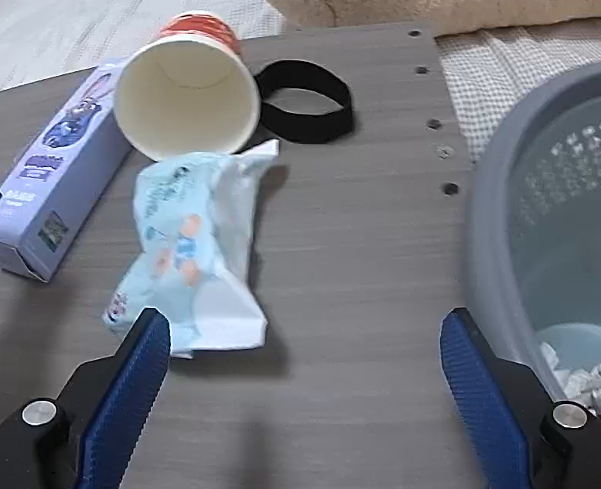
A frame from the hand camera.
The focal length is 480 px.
1. distance camera pixel [56, 230]
Use cm.
21.8 centimeters.
2. Is it pixel [535, 425] or pixel [182, 227] that's closer to the camera?
Pixel [535, 425].
3. What distance separates pixel [573, 150] from the camera (cm)?
23.7 centimeters.
4. Estimate the camera's range to pixel [291, 271]. Use cm.
20.0 centimeters.
5. distance camera pixel [18, 94]
Use cm.
35.0 centimeters.
6. need distance pixel [442, 151] to pixel [291, 271]
Use cm.
9.8 centimeters.
